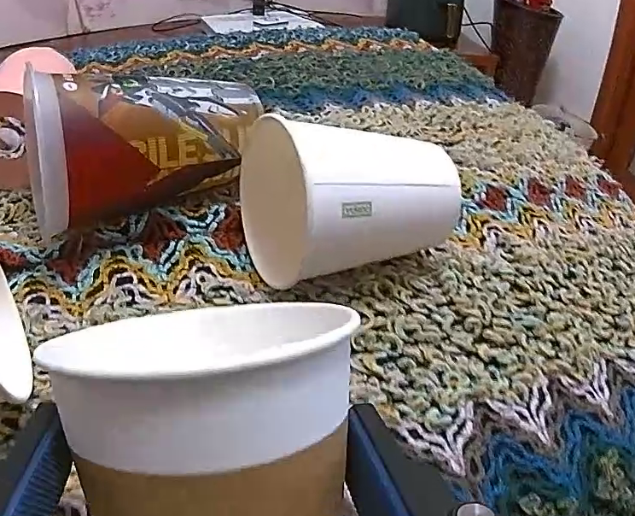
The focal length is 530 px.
- which is nearer, pixel (x=188, y=131) or pixel (x=354, y=443)
= pixel (x=354, y=443)
- Order pixel (x=507, y=238) and pixel (x=613, y=102) by distance to the camera: which is closest?
= pixel (x=507, y=238)
- Hey, which is nearer the camera, pixel (x=255, y=55) or pixel (x=506, y=21)?
= pixel (x=255, y=55)
- Let me check the distance from pixel (x=48, y=68) to pixel (x=354, y=443). Report lengths in cm.
= 28.7
- Give the depth of pixel (x=48, y=68) relative to the camera. Report lengths in cm.
= 27.6
